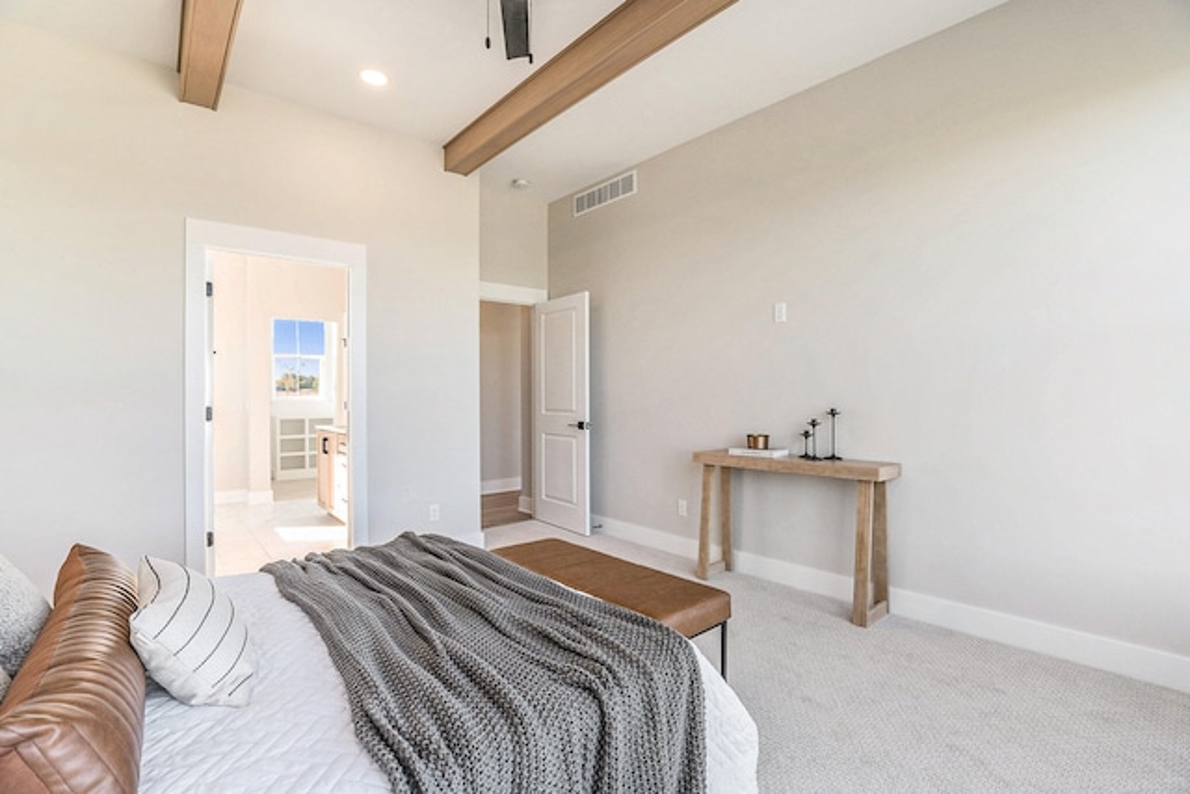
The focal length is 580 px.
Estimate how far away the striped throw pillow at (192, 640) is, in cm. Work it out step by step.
Edges: (192, 569), (192, 706)
Real span: about 27.4 cm
Span in pixels = 706 - 569 = 137 px
Depth = focal length * real span / span in pixels = 580 * 27.4 / 137 = 116.0 cm
